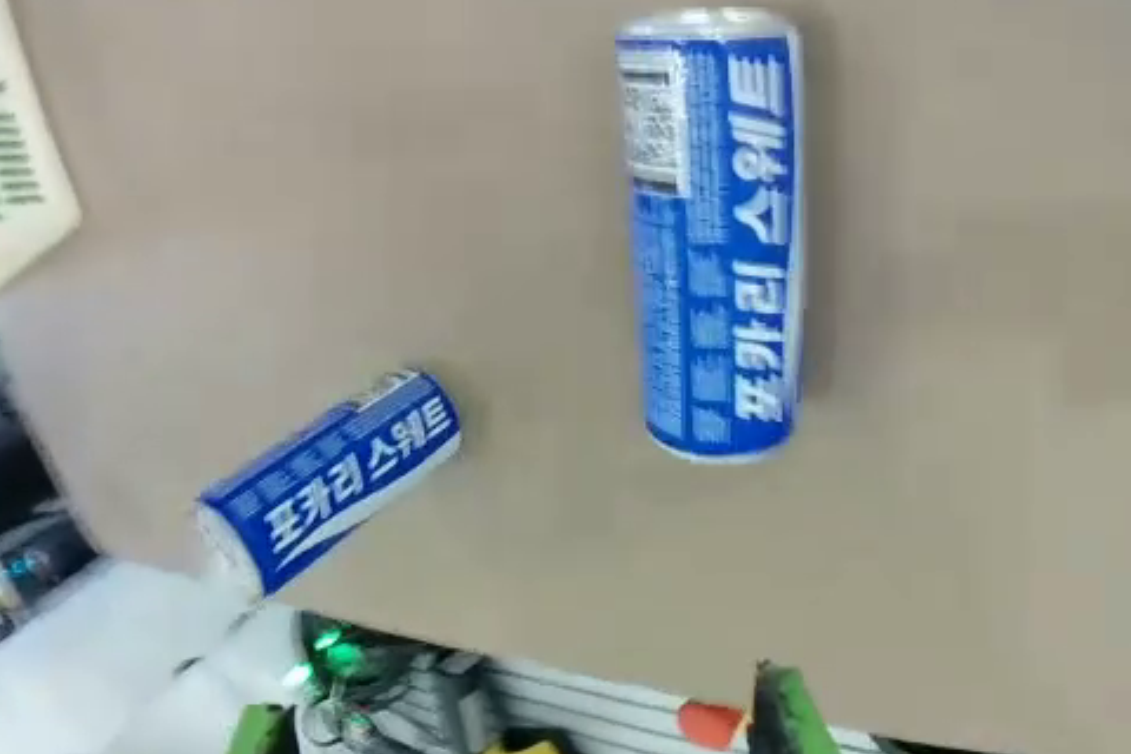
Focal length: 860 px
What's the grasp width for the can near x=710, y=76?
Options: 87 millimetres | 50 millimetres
50 millimetres

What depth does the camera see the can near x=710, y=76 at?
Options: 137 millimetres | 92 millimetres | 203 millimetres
203 millimetres

